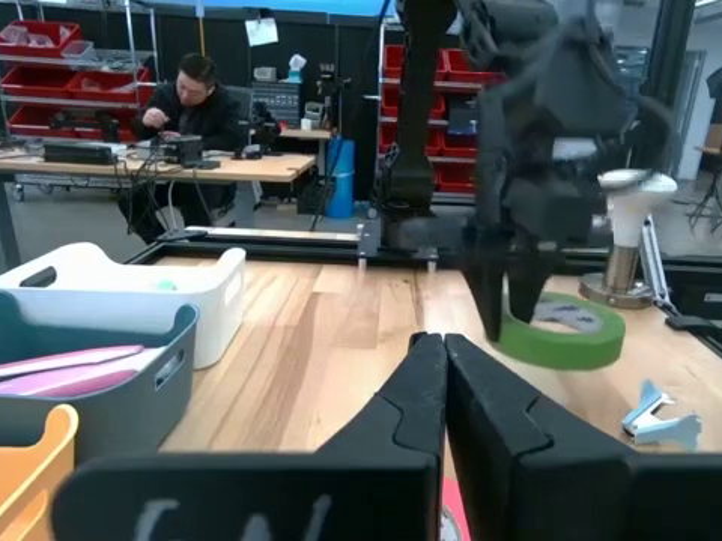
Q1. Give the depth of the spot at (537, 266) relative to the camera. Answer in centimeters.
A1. 38.6 cm.

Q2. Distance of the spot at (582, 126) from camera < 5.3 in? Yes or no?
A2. no

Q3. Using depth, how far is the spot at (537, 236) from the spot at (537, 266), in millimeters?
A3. Roughly 41 mm in a straight line.

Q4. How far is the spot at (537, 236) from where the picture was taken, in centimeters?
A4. Depth: 35.4 cm.

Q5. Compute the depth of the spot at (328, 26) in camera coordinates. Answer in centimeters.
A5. Depth: 448.4 cm.

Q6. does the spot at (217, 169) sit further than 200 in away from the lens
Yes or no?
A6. no

